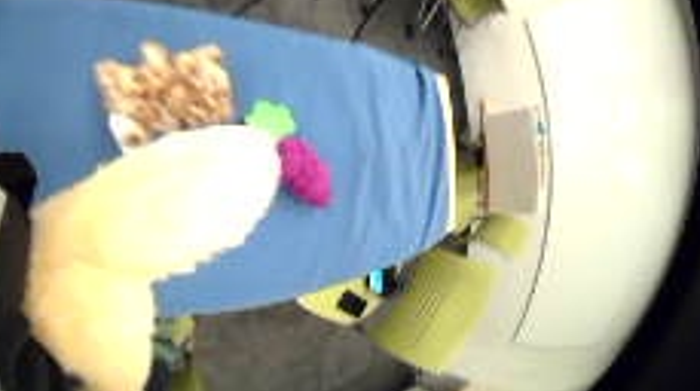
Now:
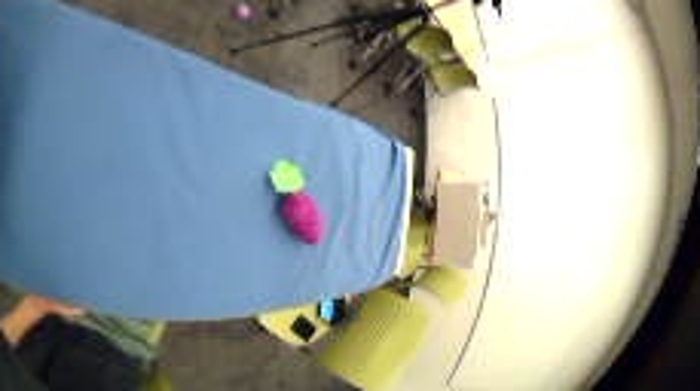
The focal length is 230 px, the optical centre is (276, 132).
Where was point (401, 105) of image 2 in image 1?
[428, 46]
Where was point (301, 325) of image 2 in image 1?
[348, 302]
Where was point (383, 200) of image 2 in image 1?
[417, 141]
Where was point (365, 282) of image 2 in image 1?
[412, 244]
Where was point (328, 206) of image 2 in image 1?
[342, 156]
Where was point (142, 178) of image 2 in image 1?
[86, 148]
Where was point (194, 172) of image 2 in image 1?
hidden
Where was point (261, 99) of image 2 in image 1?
[223, 32]
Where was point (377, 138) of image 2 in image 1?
[395, 65]
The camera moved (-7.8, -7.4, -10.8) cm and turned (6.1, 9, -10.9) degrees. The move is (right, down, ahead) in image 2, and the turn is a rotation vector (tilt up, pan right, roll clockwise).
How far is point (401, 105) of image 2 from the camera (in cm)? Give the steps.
In image 1: (428, 46)
Lens distortion: too large to triangulate
Estimated depth: about 233.2 cm
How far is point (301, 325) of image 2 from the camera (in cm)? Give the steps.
In image 1: (348, 302)
Lens distortion: too large to triangulate
Estimated depth: about 78.5 cm
